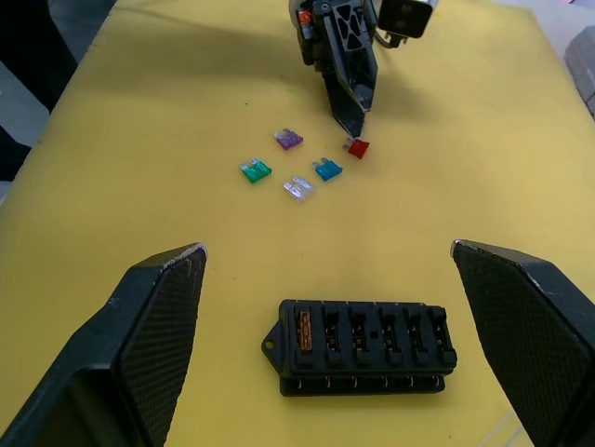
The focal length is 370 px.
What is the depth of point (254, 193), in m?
0.252
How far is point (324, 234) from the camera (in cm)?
24.6
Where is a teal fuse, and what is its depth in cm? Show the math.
Location: (255, 171)
Opposite edges: (244, 175), (264, 163)
Apparent span = √((264 − 244)² + (175 − 163)²) = 23 px
Real span ≈ 1.7 cm
Depth = focal length × real span ÷ apparent span = 370 × 1.7 ÷ 23 = 27.3 cm
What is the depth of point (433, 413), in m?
0.198
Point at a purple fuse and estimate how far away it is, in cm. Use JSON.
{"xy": [288, 139], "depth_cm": 28.4}
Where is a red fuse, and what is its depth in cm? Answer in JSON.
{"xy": [358, 148], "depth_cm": 28.8}
